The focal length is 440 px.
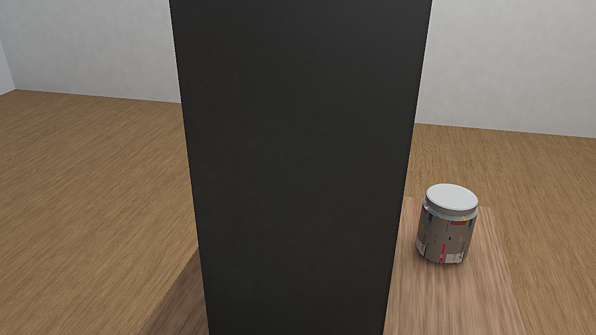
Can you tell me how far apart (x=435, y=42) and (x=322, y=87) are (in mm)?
2547

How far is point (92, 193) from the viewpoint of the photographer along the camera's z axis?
2.09 m

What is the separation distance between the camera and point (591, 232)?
1.87 m

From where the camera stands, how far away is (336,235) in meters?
0.41

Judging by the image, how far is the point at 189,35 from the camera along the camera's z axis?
0.35 m

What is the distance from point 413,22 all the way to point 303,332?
0.34 meters

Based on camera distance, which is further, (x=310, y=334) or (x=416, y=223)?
(x=416, y=223)

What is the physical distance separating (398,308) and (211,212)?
36.6 centimetres

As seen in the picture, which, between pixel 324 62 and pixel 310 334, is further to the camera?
pixel 310 334

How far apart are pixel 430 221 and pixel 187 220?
4.547 feet

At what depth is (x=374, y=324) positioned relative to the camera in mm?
447

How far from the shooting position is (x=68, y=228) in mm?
1848

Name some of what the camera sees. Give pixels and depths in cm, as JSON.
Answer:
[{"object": "jar", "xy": [446, 223], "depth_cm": 70.2}]

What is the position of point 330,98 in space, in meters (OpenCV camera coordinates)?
(0.026, -0.055, 0.348)

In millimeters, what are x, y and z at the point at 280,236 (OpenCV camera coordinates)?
(-17, 67, 426)

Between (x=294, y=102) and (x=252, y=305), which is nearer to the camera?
(x=294, y=102)

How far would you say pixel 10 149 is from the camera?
249.3 centimetres

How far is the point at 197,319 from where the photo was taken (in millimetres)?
635
